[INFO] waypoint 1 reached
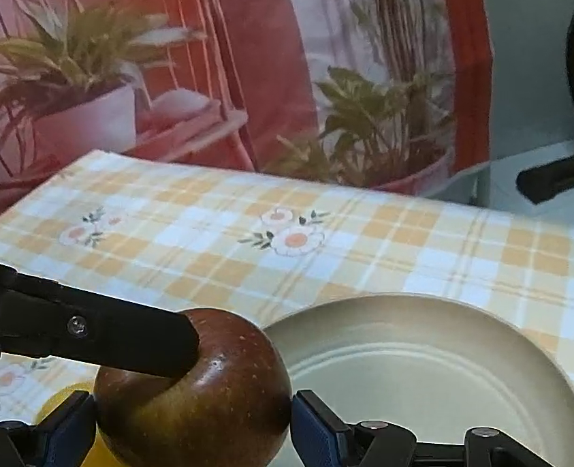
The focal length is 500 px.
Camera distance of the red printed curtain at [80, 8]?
approx. 0.561 m
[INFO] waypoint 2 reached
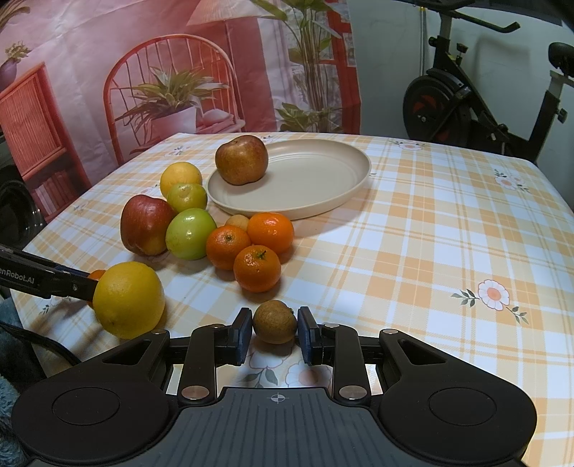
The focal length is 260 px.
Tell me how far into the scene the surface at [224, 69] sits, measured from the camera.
approx. 0.676 m
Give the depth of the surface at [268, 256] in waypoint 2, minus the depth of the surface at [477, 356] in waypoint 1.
-0.049 m
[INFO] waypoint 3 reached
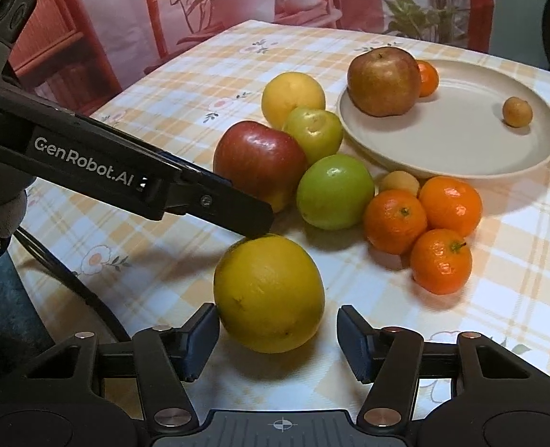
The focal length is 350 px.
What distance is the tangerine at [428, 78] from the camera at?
approx. 0.296 m
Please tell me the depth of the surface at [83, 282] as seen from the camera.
approx. 0.252 m
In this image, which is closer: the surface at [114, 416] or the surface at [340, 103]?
the surface at [114, 416]
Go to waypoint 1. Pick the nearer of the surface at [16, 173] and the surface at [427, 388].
the surface at [427, 388]
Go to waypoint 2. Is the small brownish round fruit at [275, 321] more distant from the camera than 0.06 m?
yes
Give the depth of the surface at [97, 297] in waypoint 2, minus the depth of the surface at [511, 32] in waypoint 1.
-1.039 m
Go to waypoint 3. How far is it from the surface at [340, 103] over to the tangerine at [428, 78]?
approx. 0.096 m
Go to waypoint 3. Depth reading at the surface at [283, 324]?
approx. 0.129 m
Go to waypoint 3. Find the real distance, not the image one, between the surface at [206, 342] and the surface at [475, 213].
approx. 0.165 m
